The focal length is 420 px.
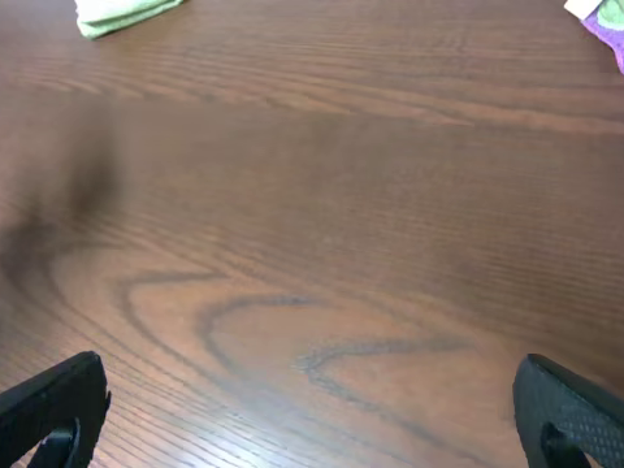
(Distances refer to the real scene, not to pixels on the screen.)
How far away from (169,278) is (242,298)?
0.249 feet

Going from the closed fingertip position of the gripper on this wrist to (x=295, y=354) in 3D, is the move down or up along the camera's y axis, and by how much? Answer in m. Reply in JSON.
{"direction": "down", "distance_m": 0.053}

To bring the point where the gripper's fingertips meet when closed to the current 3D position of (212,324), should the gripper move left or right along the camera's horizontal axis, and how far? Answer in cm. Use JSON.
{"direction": "left", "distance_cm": 7.8}

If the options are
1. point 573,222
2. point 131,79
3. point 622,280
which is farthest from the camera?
point 131,79

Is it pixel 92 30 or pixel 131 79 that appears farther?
pixel 92 30

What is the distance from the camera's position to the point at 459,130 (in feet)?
1.155

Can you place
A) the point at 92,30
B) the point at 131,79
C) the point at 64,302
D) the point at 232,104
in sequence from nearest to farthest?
the point at 64,302
the point at 232,104
the point at 131,79
the point at 92,30

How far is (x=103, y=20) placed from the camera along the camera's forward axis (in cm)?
56.2

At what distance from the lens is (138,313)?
0.361 metres

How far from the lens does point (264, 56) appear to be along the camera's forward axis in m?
0.464

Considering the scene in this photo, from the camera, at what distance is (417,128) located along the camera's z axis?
1.199ft

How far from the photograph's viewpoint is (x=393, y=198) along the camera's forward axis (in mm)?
342

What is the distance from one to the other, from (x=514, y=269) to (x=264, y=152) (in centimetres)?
23.8

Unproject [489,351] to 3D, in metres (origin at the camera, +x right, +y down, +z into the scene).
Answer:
(0.114, 0.076, 0.273)

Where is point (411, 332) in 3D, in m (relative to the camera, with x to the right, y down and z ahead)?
(0.068, 0.068, 0.292)

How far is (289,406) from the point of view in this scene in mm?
293

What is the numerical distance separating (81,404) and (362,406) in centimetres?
22.5

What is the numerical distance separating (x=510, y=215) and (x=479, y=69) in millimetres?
148

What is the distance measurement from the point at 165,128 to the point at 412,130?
26.6 centimetres

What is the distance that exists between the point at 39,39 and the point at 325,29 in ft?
1.546

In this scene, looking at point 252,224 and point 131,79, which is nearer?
point 252,224

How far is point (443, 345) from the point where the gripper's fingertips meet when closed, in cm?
21.2

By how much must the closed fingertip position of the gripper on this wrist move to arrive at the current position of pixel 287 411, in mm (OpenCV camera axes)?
(-15, 88, 196)

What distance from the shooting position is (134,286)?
0.375 m

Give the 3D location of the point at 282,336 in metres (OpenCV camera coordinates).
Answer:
(-0.022, 0.077, 0.317)

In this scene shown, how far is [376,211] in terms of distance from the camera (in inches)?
13.42

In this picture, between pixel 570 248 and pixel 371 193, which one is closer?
pixel 570 248
